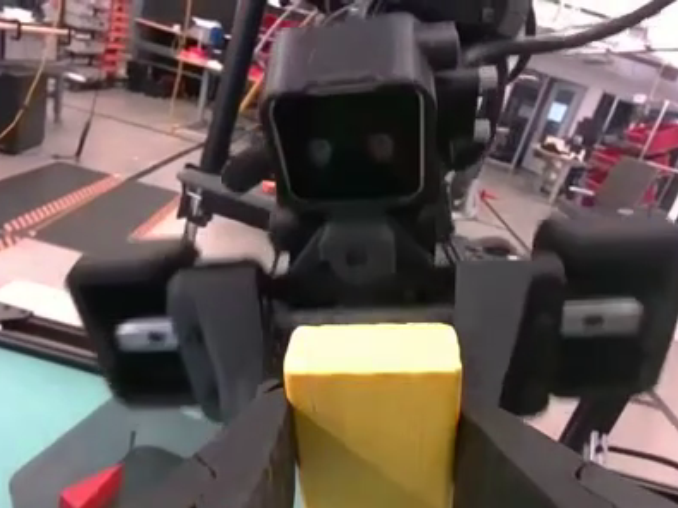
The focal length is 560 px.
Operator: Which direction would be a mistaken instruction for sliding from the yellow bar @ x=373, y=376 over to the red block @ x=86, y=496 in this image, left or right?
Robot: right
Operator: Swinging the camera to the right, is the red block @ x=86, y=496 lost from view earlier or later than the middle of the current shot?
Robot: earlier
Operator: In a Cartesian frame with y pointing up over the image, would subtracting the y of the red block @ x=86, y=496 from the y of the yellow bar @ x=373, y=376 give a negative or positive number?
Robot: positive
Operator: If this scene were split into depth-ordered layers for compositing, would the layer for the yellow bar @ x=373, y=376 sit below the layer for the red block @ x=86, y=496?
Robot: no
